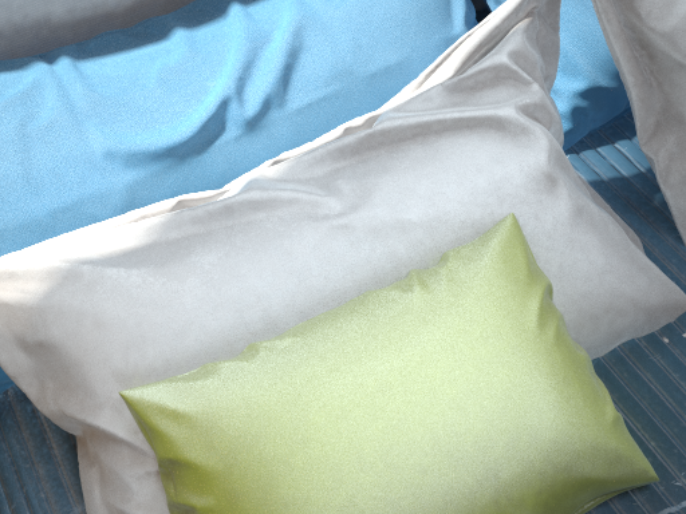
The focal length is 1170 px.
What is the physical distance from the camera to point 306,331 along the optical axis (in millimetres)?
1227

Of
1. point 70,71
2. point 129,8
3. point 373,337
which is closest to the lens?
point 373,337

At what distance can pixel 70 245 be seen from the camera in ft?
4.27

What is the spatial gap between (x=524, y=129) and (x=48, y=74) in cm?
58

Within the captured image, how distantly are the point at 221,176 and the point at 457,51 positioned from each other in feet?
1.07

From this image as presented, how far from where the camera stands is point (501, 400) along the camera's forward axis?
1185 mm

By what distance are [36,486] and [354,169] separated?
505 millimetres

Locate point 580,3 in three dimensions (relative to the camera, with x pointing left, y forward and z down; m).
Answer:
(-0.33, 1.59, -0.35)

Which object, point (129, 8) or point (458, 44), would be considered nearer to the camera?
point (458, 44)

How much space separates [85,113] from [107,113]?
0.03 metres

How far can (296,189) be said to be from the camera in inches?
51.5

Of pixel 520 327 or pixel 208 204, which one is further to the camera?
pixel 208 204

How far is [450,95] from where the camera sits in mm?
1384

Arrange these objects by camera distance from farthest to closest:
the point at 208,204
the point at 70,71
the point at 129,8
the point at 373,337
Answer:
the point at 129,8
the point at 70,71
the point at 208,204
the point at 373,337

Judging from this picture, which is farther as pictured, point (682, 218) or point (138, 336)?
point (682, 218)

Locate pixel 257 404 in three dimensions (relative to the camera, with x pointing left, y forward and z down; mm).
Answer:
(83, 1171, 143)

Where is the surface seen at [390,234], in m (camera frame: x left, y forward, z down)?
(-0.05, 1.29, -0.03)

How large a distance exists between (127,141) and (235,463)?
0.42 metres

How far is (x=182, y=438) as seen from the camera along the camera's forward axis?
1178 millimetres

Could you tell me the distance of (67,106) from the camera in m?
1.38

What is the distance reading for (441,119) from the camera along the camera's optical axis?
134cm

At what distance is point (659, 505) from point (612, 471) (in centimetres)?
9

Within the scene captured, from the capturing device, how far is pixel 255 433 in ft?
3.81
